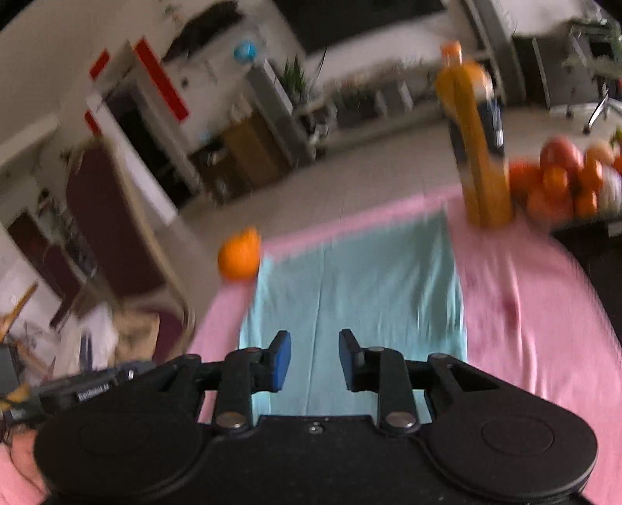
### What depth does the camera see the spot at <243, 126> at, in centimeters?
203 cm

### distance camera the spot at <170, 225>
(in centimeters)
329 cm

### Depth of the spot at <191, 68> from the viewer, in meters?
2.03 m

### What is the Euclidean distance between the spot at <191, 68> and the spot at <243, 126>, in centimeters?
94 cm

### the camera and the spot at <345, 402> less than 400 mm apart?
yes

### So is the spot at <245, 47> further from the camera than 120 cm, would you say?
yes

